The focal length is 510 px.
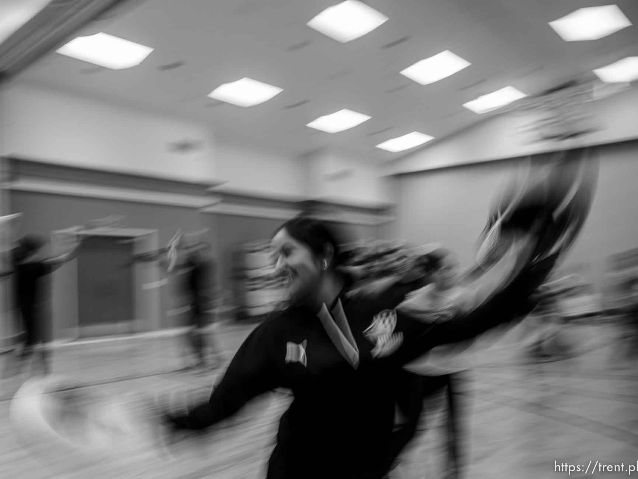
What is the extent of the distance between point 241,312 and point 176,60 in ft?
19.0

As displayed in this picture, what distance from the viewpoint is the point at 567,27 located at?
13.3 ft

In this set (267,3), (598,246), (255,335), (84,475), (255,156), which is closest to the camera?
(255,335)

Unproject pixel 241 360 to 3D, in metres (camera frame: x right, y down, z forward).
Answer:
(-0.15, 0.24, 1.01)

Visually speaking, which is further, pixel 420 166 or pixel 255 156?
pixel 255 156

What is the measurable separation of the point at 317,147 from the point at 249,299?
4.00m

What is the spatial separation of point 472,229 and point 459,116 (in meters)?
3.90

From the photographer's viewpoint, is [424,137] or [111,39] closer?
[424,137]

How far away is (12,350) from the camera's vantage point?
708 centimetres

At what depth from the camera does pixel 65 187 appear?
9.00 metres

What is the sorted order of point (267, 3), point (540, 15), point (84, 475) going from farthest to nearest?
1. point (267, 3)
2. point (540, 15)
3. point (84, 475)

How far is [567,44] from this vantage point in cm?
340

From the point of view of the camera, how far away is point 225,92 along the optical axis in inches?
353

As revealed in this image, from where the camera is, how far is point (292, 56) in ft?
26.0

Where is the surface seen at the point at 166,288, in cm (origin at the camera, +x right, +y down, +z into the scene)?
(-319, 102, 1059)

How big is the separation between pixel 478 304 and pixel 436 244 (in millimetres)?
1559

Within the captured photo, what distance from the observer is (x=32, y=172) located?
28.1ft

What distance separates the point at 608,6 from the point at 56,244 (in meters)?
8.78

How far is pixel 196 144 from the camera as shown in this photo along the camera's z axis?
10.5 meters

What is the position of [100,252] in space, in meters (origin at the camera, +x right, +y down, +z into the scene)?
(-4.32, 0.26, 10.02)

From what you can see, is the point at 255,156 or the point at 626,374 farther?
the point at 255,156

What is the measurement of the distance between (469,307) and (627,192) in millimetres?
9452

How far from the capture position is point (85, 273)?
967 cm
